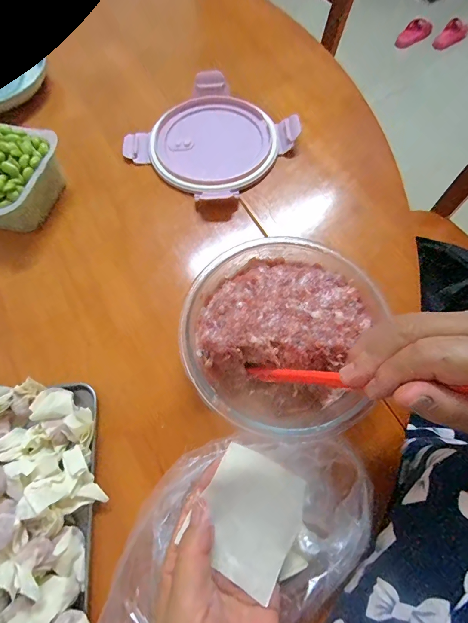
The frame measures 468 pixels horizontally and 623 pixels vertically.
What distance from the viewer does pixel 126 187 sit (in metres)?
0.400

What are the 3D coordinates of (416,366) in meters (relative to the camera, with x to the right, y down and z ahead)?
(0.096, 0.029, 0.166)

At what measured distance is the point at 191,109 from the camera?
1.420ft

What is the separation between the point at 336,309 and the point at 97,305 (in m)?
0.245

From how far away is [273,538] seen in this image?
0.213 meters

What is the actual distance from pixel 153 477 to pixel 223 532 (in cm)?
8.7

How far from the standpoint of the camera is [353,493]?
0.245 meters

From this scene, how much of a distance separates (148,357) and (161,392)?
0.037m

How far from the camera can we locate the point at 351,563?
223 millimetres

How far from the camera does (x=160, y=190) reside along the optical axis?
397mm

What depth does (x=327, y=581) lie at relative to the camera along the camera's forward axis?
0.715 ft

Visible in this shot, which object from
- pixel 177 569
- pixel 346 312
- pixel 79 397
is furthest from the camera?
pixel 79 397

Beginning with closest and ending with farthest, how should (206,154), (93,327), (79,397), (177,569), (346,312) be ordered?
(177,569), (346,312), (79,397), (93,327), (206,154)

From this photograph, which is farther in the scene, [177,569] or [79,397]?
[79,397]

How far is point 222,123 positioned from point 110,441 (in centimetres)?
40.8

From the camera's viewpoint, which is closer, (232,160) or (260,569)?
(260,569)

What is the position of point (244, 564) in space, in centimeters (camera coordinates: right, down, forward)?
(0.7, 16.7, 20.9)

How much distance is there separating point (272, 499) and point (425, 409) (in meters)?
0.119

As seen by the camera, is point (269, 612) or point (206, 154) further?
point (206, 154)

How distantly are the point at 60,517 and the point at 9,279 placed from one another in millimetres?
252

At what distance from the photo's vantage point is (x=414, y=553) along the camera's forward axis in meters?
0.205

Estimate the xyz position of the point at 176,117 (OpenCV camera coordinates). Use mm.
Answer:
(-77, -259, 423)

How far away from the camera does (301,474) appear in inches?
10.11
